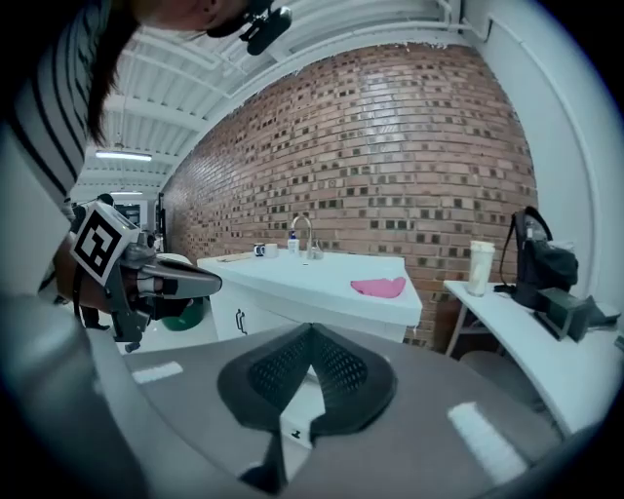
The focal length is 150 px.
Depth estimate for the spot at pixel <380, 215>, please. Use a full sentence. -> Seen from the camera, the spot at pixel <380, 215> lies at a depth of 721 millimetres.
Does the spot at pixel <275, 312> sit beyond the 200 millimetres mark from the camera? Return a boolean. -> True
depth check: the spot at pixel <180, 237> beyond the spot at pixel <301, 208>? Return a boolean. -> True
